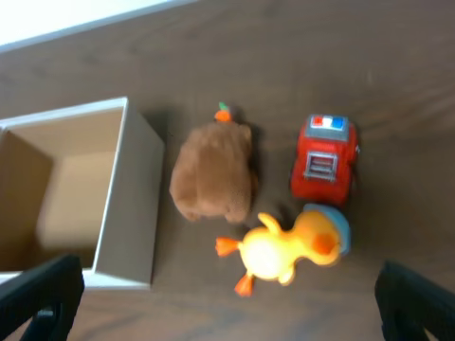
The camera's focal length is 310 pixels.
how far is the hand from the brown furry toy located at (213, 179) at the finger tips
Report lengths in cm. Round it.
Around 21cm
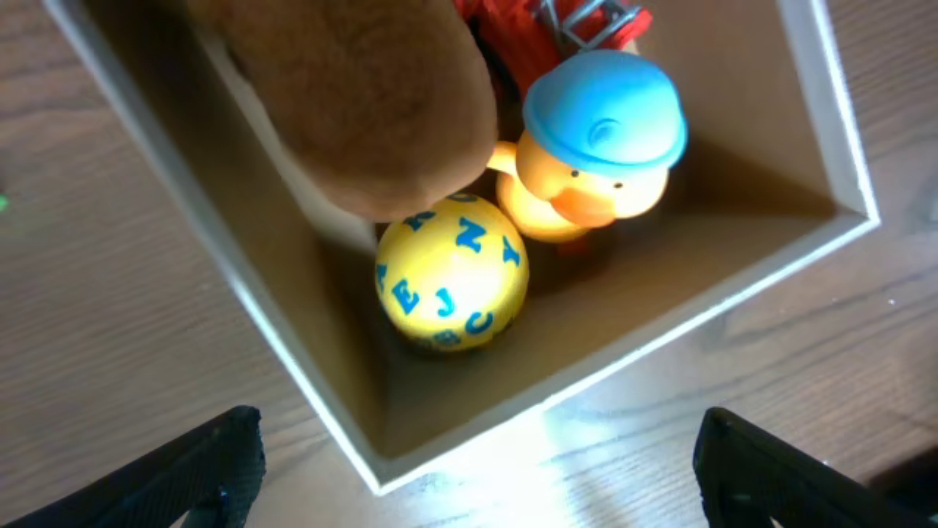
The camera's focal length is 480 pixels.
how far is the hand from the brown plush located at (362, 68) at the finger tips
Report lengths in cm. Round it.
Around 10cm
